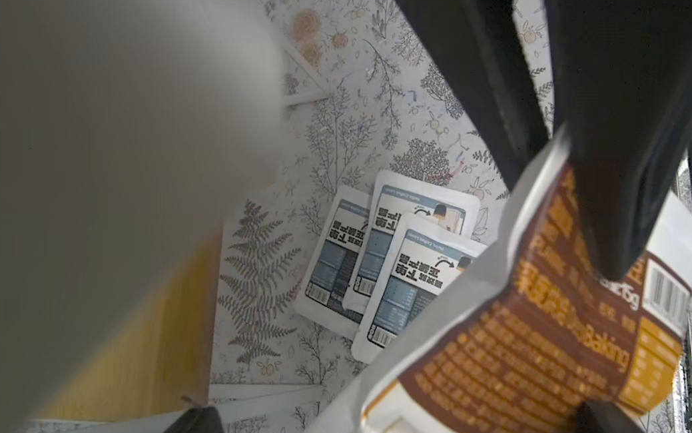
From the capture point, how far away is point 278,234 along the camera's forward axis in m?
0.490

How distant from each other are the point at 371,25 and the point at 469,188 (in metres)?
0.212

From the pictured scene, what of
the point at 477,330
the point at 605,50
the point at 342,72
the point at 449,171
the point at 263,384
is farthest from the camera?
the point at 342,72

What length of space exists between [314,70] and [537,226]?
46.7 cm

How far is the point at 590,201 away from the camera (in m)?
0.077

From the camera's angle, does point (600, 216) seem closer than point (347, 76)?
Yes

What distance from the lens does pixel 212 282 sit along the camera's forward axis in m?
0.312

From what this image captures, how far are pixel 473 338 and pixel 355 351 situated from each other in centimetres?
32.8

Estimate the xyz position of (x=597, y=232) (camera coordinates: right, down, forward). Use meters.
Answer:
(0.048, 0.003, 0.081)

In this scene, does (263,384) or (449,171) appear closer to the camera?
(449,171)

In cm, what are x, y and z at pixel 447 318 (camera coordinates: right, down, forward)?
(1.9, 1.7, 8.1)

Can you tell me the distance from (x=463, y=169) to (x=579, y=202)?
34.8cm

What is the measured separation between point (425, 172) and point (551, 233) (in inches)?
14.22

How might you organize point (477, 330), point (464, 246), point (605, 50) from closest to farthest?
1. point (605, 50)
2. point (477, 330)
3. point (464, 246)

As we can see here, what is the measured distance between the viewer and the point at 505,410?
85 mm

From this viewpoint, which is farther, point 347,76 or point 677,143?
point 347,76

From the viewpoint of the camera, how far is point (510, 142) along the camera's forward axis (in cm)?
8.3

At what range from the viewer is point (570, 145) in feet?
0.238

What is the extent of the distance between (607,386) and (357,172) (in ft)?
1.241

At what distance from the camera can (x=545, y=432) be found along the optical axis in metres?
0.093

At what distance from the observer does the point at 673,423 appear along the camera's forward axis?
0.319 metres

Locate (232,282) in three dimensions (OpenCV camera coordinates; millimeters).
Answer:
(-117, 62, 503)

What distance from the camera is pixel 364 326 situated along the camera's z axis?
1.294ft
